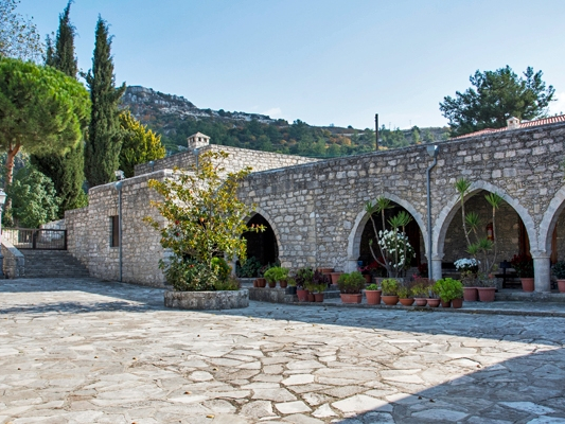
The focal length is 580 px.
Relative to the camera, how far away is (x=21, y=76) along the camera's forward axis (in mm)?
20720

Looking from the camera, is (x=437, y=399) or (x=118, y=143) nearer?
(x=437, y=399)

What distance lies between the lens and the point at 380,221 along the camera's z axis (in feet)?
51.0

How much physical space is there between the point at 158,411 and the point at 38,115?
64.5ft

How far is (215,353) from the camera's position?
558 cm

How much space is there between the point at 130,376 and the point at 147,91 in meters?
65.8

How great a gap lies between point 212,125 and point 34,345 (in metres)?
46.1

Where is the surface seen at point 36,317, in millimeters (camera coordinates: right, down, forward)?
(-3693, 1586, 8860)

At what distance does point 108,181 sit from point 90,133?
2.48 meters

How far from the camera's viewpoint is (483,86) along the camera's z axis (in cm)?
3165

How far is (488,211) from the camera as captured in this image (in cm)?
1447

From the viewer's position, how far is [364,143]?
5263 cm

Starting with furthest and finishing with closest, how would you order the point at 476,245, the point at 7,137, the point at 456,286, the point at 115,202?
1. the point at 7,137
2. the point at 115,202
3. the point at 476,245
4. the point at 456,286

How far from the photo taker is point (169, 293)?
34.5ft

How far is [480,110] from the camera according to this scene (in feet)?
102

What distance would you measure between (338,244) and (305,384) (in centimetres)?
966

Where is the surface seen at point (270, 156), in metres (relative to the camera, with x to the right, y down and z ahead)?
(-0.39, -1.90, 19.86)

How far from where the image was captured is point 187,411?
3.65m

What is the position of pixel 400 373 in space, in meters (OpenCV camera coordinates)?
(0.93, 1.28, 4.57)

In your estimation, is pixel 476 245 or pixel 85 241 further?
pixel 85 241

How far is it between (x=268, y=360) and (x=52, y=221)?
64.5ft

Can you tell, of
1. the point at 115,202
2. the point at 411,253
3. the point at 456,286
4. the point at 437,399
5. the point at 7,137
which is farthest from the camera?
the point at 7,137

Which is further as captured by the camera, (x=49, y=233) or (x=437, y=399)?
(x=49, y=233)
